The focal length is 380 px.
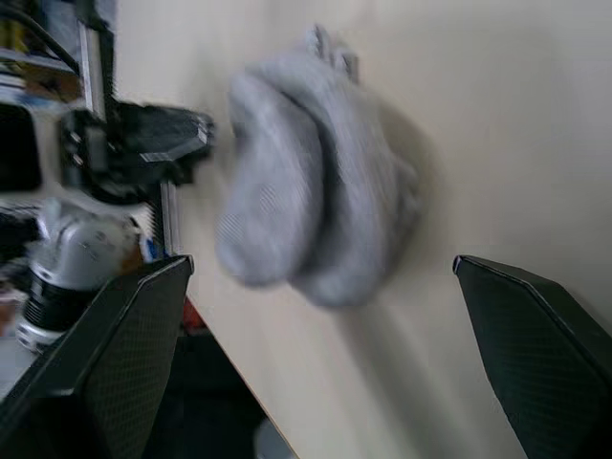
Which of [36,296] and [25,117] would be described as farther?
[36,296]

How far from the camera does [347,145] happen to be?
0.100m

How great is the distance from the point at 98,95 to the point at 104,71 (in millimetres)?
12

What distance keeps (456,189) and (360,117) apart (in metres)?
0.034

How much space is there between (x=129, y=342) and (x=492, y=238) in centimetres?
8.7

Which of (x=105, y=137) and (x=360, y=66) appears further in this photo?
(x=105, y=137)

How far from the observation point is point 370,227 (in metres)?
0.102

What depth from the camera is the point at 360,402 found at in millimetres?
154

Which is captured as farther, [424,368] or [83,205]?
[83,205]

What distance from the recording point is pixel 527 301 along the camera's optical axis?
0.234 feet

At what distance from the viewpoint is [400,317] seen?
0.128 meters

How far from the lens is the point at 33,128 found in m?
0.179

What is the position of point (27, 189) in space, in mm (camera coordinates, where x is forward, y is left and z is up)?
(188, 142, 18)

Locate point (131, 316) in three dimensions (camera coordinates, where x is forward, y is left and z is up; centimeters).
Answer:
(6.6, 3.1, -1.6)

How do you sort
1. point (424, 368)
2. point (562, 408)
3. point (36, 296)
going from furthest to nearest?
point (36, 296) → point (424, 368) → point (562, 408)

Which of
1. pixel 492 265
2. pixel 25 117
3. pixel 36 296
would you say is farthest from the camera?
pixel 36 296

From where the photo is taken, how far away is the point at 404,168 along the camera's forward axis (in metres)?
0.110

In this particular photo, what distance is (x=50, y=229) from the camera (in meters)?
0.261

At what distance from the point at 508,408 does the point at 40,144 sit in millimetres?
218

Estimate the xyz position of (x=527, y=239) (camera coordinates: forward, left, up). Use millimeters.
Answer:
(90, -53, -3)

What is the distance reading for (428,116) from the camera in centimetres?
11.1

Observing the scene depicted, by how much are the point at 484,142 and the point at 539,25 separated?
29mm
